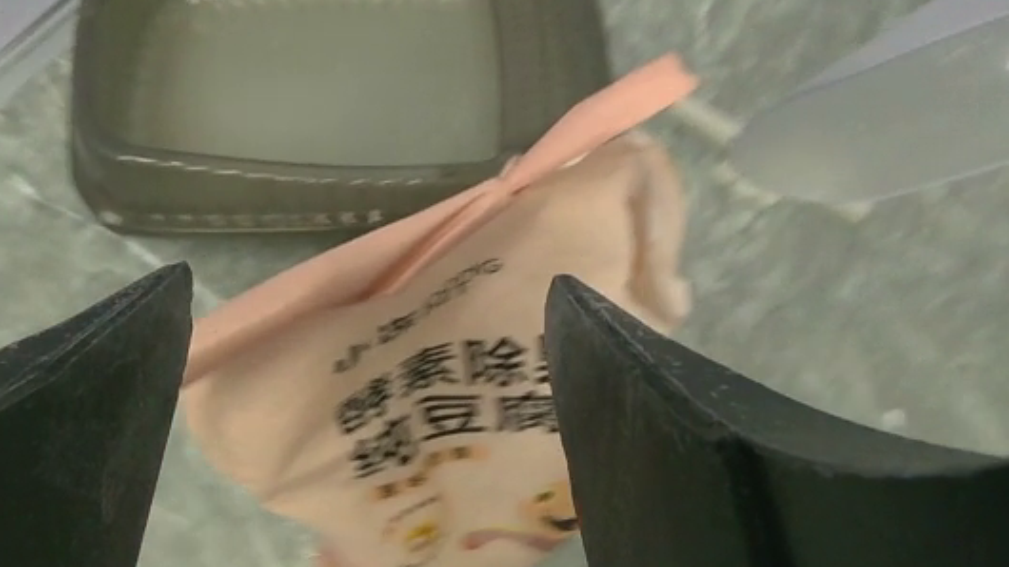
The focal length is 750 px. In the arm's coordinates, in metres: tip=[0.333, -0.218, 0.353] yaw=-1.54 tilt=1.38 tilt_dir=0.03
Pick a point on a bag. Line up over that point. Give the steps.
Bag: pixel (368, 391)
Going straight down, the gripper lands at: (393, 443)
Offset right in the picture ≈ -0.009 m
Offset up in the picture ≈ 0.013 m
Picture right, in the arm's axes = (cos(yaw), sin(yaw)) = (cos(-1.54), sin(-1.54)) = (0.031, -1.000)
Picture up, in the arm's axes = (-sin(yaw), cos(yaw)) = (1.000, 0.031)
Move = offset right · picture right + offset up · picture up = -0.009 · (0.031, -1.000) + 0.013 · (1.000, 0.031) = (0.013, 0.009) m
New position = tip + move = (0.333, -0.218) + (0.013, 0.009) = (0.346, -0.209) m
Distance to move = √(0.013² + 0.009²) = 0.016 m
Lined up already (within 0.02 m)? 0.016 < 0.02, so yes
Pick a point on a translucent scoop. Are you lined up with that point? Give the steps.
Translucent scoop: pixel (909, 115)
Going straight down, the gripper lands at: (393, 443)
Offset right in the picture ≈ 0.143 m
Offset up in the picture ≈ 0.062 m
Picture right, in the arm's axes = (cos(yaw), sin(yaw)) = (cos(-1.54), sin(-1.54)) = (0.031, -1.000)
Picture up, in the arm's axes = (-sin(yaw), cos(yaw)) = (1.000, 0.031)
Move = offset right · picture right + offset up · picture up = 0.143 · (0.031, -1.000) + 0.062 · (1.000, 0.031) = (0.066, -0.141) m
New position = tip + move = (0.333, -0.218) + (0.066, -0.141) = (0.399, -0.359) m
Distance to move = √(0.066² + (-0.141)²) = 0.156 m
Lined up (within 0.02 m)? 0.156 ≥ 0.02, so no
